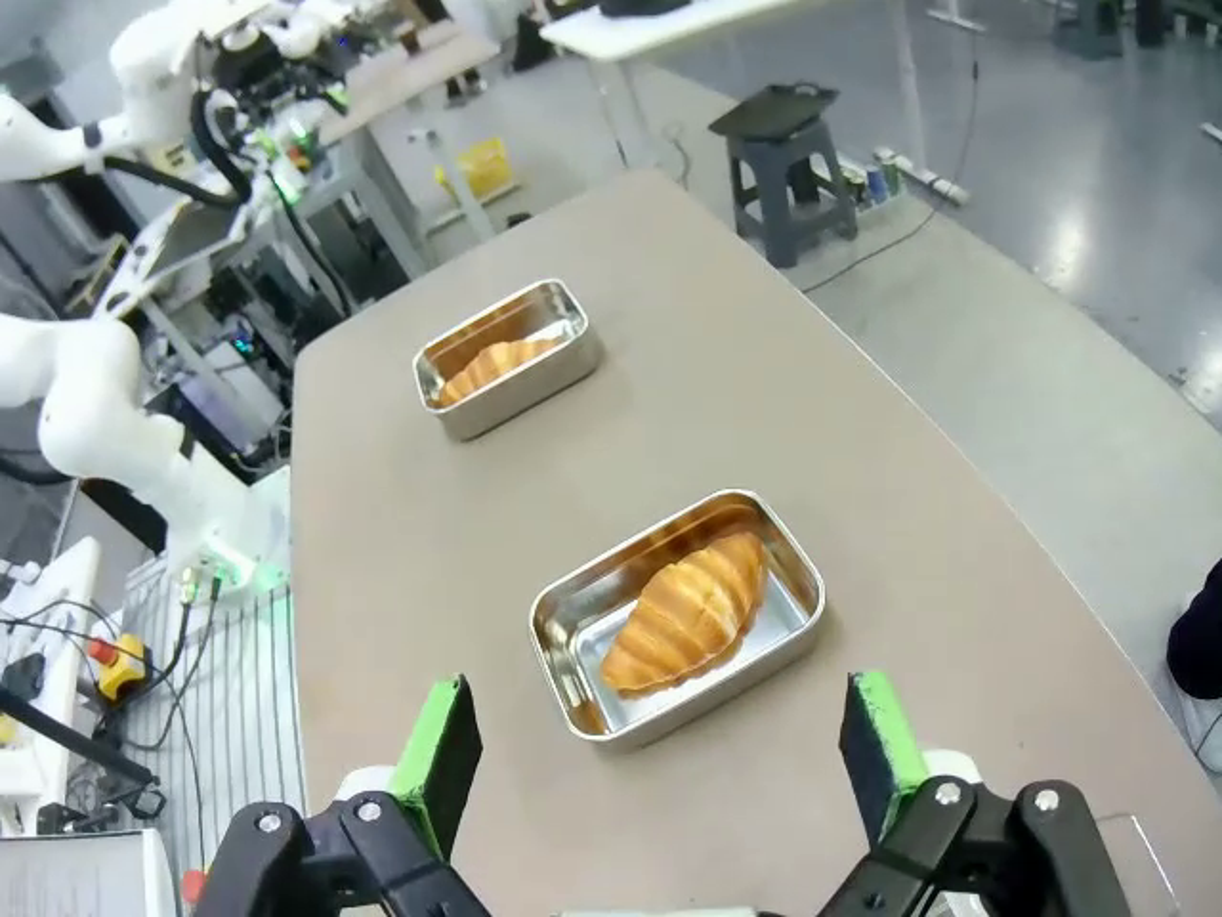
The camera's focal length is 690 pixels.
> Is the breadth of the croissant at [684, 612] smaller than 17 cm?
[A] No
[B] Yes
B
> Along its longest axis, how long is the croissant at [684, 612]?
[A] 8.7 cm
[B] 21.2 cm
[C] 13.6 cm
C
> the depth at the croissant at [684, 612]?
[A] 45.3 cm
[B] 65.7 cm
A
